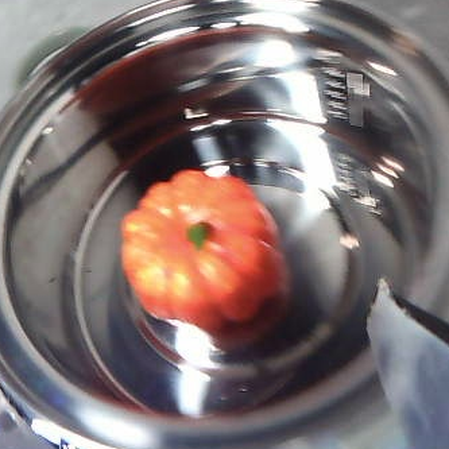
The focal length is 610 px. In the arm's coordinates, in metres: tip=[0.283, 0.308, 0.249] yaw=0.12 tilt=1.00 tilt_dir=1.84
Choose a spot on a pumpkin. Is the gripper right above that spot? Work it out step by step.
Pumpkin: pixel (201, 244)
Going straight down, the gripper lands at: (227, 423)
Gap right in the picture ≈ -0.010 m
Gap up in the picture ≈ 0.084 m
Picture right, in the arm's axes = (cos(yaw), sin(yaw)) = (cos(0.12), sin(0.12)) = (0.993, 0.120)
Picture up, in the arm's axes = (-sin(yaw), cos(yaw)) = (-0.120, 0.993)
Move = gap right × picture right + gap up × picture up = -0.010 × (0.993, 0.120) + 0.084 × (-0.120, 0.993) = (-0.020, 0.082) m
Target = tip + move = (0.283, 0.308) + (-0.020, 0.082) = (0.263, 0.390) m
Length of the move = √((-0.020)² + 0.082²) = 0.084 m
Lined up (within 0.02 m)? 0.084 ≥ 0.02, so no
